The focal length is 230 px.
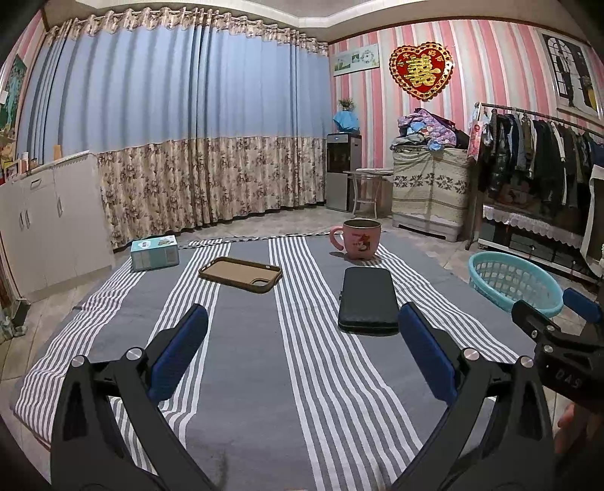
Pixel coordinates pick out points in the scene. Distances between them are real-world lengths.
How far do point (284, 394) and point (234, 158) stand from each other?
2.549m

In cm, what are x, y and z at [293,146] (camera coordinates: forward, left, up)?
(279.0, 10.7, 118.6)

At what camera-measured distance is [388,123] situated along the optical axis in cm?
247.5

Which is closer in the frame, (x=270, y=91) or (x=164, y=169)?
(x=164, y=169)

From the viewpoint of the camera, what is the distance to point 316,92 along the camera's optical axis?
2.769 m

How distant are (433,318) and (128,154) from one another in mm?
2397

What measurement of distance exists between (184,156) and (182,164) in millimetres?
85

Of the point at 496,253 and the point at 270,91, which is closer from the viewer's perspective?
the point at 496,253

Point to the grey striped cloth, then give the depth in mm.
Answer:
(242, 378), 195 mm

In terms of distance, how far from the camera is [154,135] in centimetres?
172.6

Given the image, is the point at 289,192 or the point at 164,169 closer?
the point at 164,169

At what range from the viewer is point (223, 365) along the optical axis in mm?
208

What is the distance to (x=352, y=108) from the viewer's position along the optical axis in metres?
2.765

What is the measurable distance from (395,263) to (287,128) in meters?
2.690

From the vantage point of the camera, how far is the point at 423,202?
6.531 ft

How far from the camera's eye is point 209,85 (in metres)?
1.909

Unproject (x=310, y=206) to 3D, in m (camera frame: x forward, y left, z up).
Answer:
(3.249, -0.113, 0.474)

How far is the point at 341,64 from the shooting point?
104.10 inches
